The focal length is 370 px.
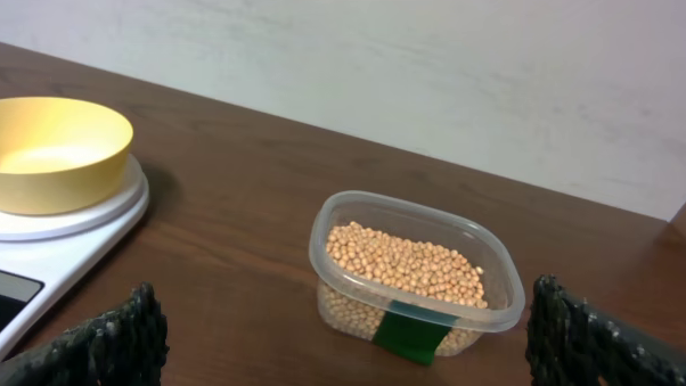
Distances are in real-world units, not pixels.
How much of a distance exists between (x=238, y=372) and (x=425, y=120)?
1.546 feet

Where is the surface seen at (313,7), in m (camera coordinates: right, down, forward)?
(-0.041, -0.265, 0.525)

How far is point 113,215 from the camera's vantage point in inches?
11.48

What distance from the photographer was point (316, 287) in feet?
1.04

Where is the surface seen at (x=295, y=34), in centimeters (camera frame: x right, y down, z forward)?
(-7.0, -23.5, 54.6)

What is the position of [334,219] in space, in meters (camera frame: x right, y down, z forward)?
(-0.007, 0.021, 0.300)

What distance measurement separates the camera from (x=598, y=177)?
0.62 metres

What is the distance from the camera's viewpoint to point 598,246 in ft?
1.57

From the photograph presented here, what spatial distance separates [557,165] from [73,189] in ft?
2.15

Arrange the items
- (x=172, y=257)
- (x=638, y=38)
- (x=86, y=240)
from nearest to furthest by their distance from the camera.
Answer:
(x=86, y=240), (x=172, y=257), (x=638, y=38)

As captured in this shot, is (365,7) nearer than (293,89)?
Yes

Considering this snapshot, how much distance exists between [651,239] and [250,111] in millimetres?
633

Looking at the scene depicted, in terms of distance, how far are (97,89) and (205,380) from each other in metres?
0.51

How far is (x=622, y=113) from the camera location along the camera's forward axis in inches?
22.09

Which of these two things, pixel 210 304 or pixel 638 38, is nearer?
pixel 210 304

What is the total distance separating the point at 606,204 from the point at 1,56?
103.4 cm

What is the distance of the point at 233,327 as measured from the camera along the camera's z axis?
0.27m

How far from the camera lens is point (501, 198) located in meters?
0.54

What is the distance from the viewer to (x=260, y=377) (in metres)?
0.24

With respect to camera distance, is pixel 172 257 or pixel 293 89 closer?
pixel 172 257

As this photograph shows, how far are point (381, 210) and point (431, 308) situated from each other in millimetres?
110

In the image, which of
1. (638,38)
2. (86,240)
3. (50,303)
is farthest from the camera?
(638,38)

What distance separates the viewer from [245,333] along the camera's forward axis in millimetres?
267
